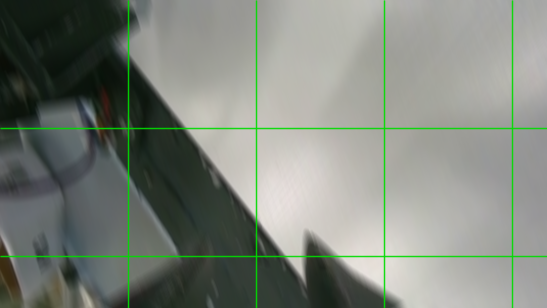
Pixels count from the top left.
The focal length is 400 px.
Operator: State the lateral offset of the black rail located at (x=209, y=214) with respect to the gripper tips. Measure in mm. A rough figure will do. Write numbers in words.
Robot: left: forty-four millimetres
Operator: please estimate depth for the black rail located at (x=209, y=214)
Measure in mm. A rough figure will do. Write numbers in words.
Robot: three hundred thirty millimetres
